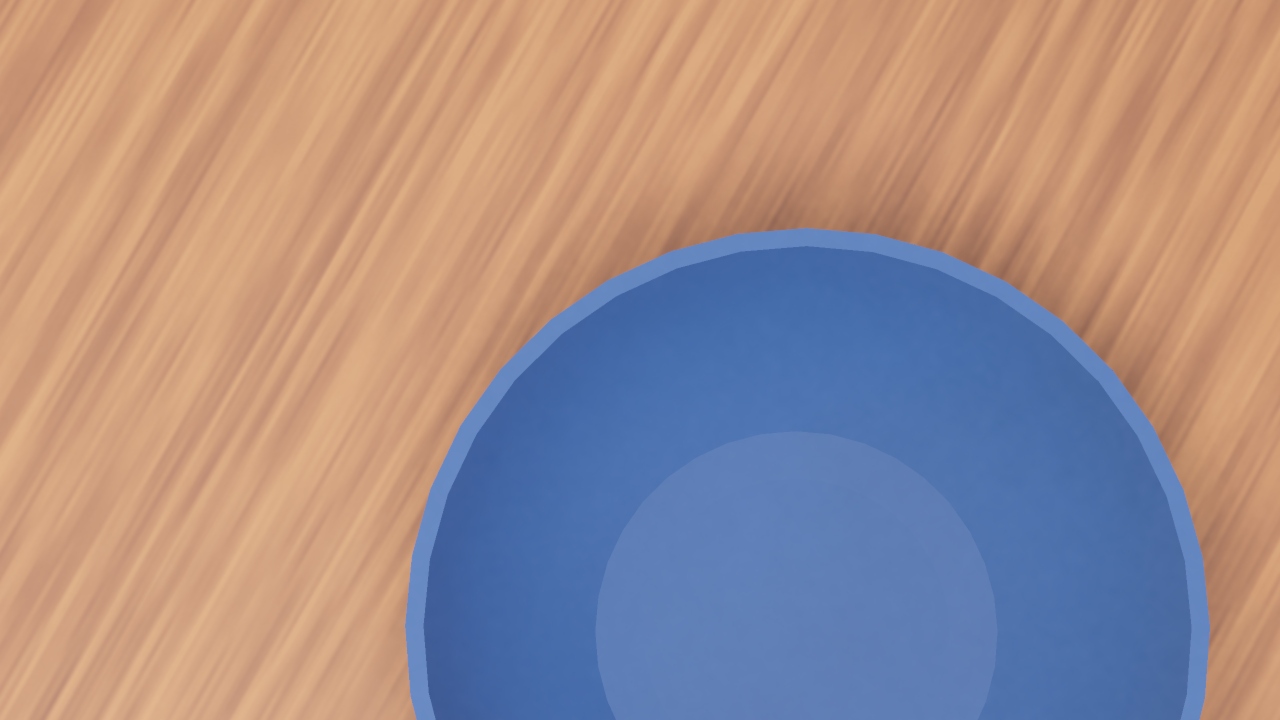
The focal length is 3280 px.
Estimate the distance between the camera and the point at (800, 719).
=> approximately 56.9 cm
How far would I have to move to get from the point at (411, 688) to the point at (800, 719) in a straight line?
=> approximately 7.5 cm
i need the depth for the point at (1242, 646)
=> approximately 57.5 cm
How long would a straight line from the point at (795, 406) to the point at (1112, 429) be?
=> approximately 5.9 cm
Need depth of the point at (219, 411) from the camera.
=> approximately 57.9 cm
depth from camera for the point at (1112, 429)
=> approximately 54.3 cm
